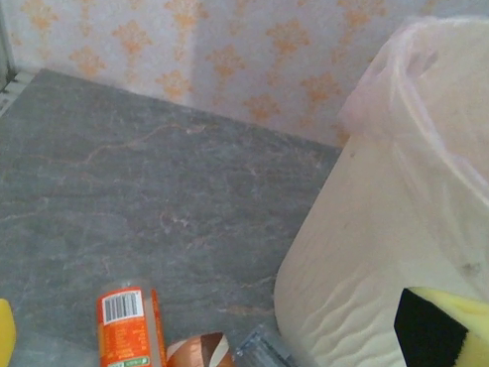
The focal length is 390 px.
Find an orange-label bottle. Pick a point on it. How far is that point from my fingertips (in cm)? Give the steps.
Where the fingertips would meet: pixel (203, 309), depth ≈ 9.4 cm
Orange-label bottle: pixel (127, 337), depth ≈ 33.7 cm
Ahead = object depth - fingertip depth = 33.7 - 9.4 = 24.3 cm
Right of the fingertips ≈ -6.3 cm
Down from the fingertips ≈ 11.6 cm
Distance = sqrt(ahead^2 + right^2 + down^2) = sqrt(24.3^2 + (-6.3)^2 + 11.6^2) = 27.7 cm
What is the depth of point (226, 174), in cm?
55.8
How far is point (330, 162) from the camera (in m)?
0.611
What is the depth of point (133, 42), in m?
0.576
